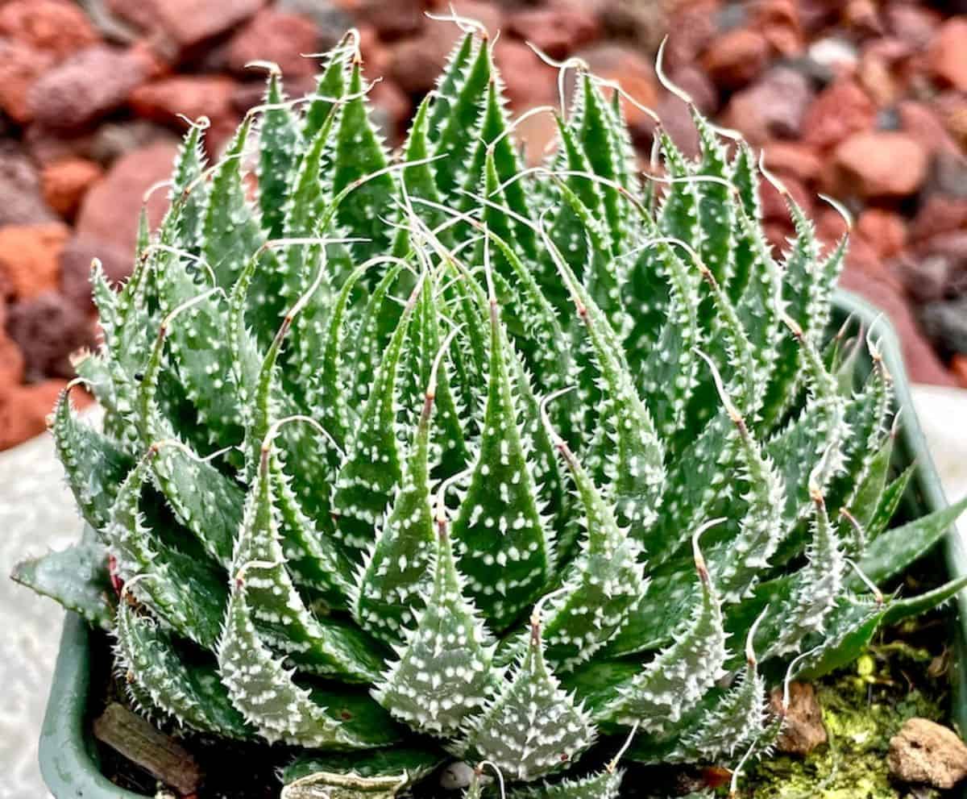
How much distance lies between the red lava rock seen at x=85, y=87 and the wooden stick in soil seen at x=148, y=748, point to point?
1: 96 cm
2: 208 cm
3: 44 cm
4: 20 cm
4
Looking at this photo, what's the depth of the wooden stick in soil?
1: 23 cm
2: 44 cm
3: 13 cm
1
